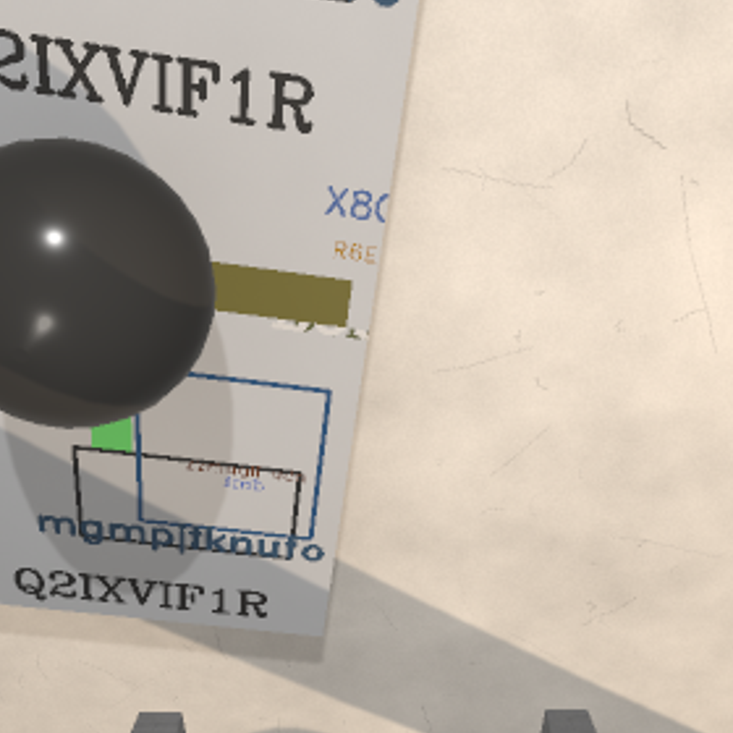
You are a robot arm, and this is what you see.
What's the range from the camera to the ball at <61, 284>? Reply in plain English.
Answer: It's about 14.0 centimetres away.
Is the camera more than 10 centimetres away from the spot at pixel <587, 661>? Reply YES or NO.
Answer: YES
Order the spot at pixel <488, 344> and the spot at pixel <645, 642> by distance to the camera: which is closest? Reply in plain English.
Answer: The spot at pixel <488, 344> is closest.
Find the depth of the spot at pixel <459, 428>. Reply in plain English.
Answer: Roughly 23.8 centimetres.
what depth is the spot at pixel <681, 564> at
Reply in plain English.
Answer: 26.2 centimetres, roughly.
What's the range from the camera to the spot at pixel <318, 331>? Reply in plain English.
Answer: I'd estimate 20.3 centimetres.
